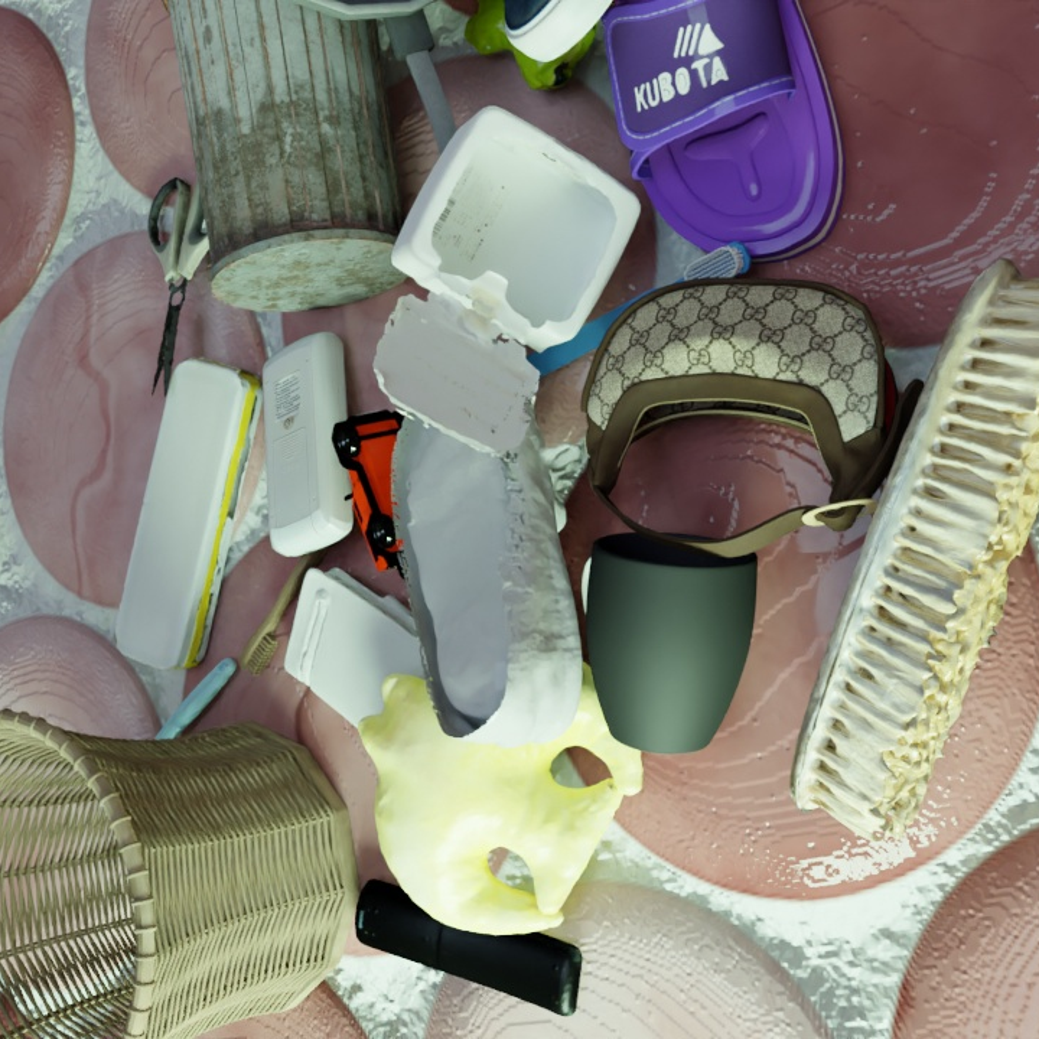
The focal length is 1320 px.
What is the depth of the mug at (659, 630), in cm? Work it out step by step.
Opposite edges: (658, 539), (658, 754)
Actual size across the view ~ 11.2 cm
Apparent size = 754 - 539 = 215 px
Depth = focal length * actual size / apparent size = 1320 * 11.2 / 215 = 68.8 cm
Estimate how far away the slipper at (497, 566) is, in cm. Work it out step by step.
Opposite edges: (431, 421), (493, 744)
Actual size across the view ~ 17.7 cm
Apparent size = sqrt((493 - 431)**2 + (744 - 421)**2) = 329 px
Depth = focal length * actual size / apparent size = 1320 * 17.7 / 329 = 71.0 cm
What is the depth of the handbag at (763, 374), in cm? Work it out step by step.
Opposite edges: (581, 404), (916, 404)
Actual size across the view ~ 16.5 cm
Apparent size = 916 - 581 = 335 px
Depth = focal length * actual size / apparent size = 1320 * 16.5 / 335 = 65.0 cm
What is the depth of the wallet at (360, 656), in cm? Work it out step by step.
Opposite edges: (303, 581), (421, 677)
Actual size across the view ~ 9.3 cm
Apparent size = sqrt((421 - 303)**2 + (677 - 581)**2) = 152 px
Depth = focal length * actual size / apparent size = 1320 * 9.3 / 152 = 80.8 cm
